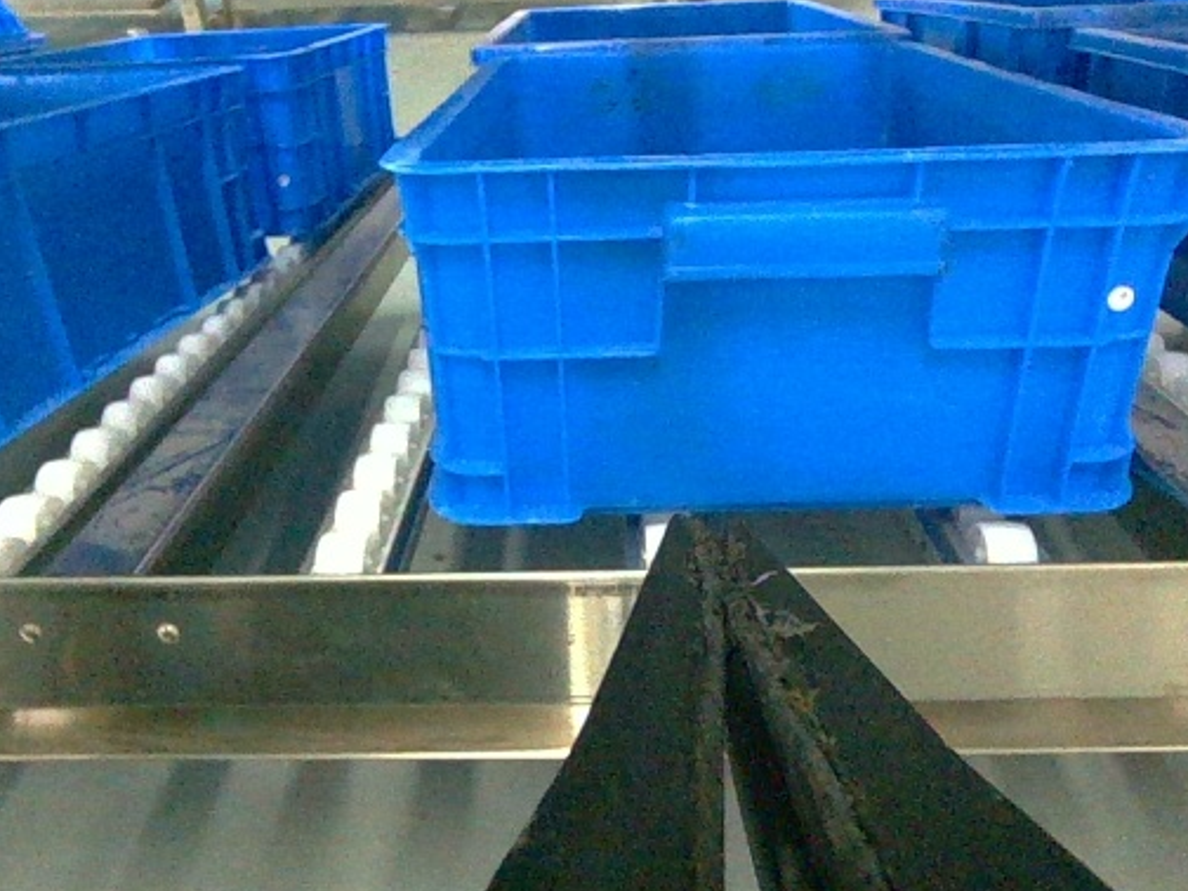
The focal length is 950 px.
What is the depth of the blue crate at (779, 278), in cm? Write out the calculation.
Actual size ≈ 29.3 cm
Edge pixels: (423, 286), (1165, 270)
Size in the image = √((1165 - 423)² + (286 - 270)²) = 742 px
Distance from the camera = focal length × actual size / size in the image = 950 × 29.3 / 742 = 37.5 cm
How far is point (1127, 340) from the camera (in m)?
0.38
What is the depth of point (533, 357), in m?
0.38
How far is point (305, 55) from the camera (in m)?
0.84
